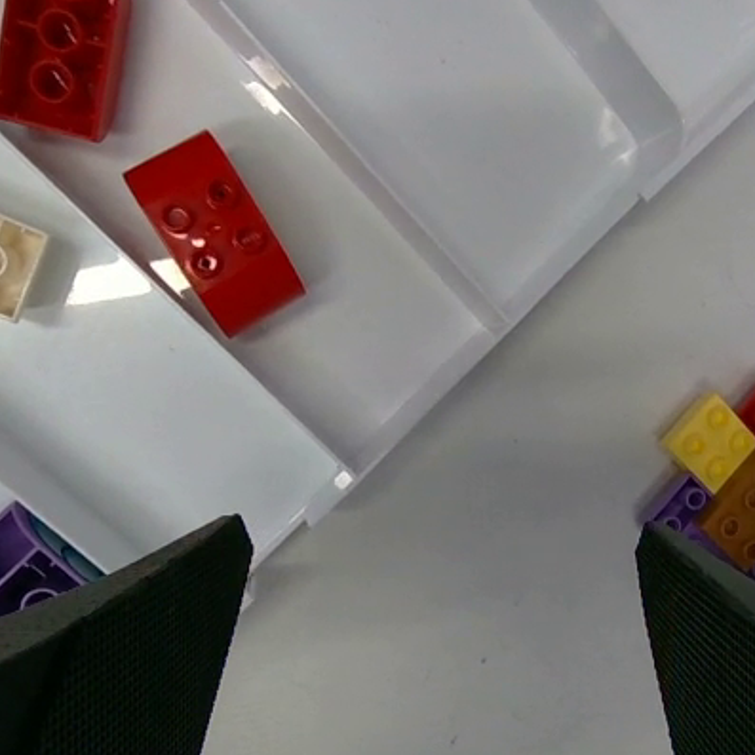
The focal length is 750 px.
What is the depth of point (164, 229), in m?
0.235
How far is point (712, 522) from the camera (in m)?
0.317
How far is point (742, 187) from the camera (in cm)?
32.5
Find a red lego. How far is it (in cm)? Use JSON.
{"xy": [202, 212], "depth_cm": 23.8}
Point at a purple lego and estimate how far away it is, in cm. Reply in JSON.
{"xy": [18, 563], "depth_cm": 24.3}
